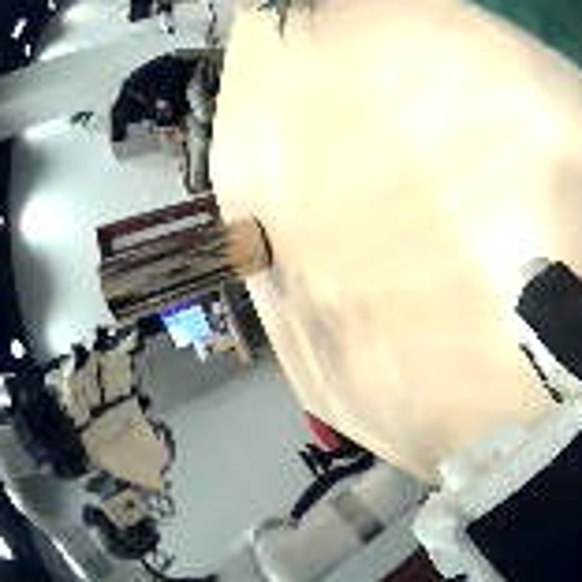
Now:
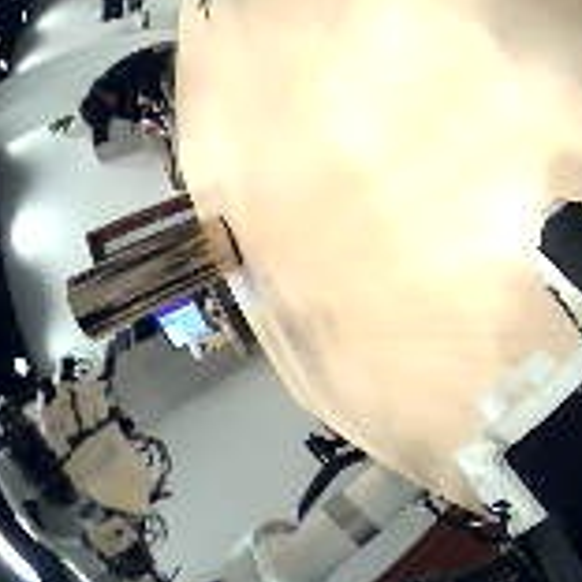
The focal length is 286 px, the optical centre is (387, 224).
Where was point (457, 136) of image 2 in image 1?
[493, 163]
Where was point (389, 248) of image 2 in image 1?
[433, 243]
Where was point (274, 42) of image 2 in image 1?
[343, 75]
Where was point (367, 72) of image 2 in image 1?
[429, 112]
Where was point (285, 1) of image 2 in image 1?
[358, 44]
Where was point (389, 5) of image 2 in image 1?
[451, 67]
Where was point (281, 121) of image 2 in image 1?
[343, 139]
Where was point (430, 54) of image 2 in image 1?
[479, 106]
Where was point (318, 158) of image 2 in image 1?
[377, 172]
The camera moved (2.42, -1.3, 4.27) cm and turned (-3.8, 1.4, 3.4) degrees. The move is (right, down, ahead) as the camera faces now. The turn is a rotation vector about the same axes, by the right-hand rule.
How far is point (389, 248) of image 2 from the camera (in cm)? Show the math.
In image 1: (433, 243)
Lens distortion: small
With the camera's turn undone = (433, 243) rotated by (3.8, -1.4, -3.4) degrees = (426, 221)
Shift in x = 426 - 389 = 37 px
Pixels from centre = 426 - 387 = 39 px
Depth = (focal length × move right - pixels from centre × move ahead) / shift = (286 × 2.42 - 39 × 4.27) / 37 = (692.12 - 166.53) / 37 = 525.59 / 37 = 14.2 cm
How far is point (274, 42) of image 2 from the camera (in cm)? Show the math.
In image 1: (343, 75)
Lens distortion: too large to triangulate
Depth ≈ 14.8 cm
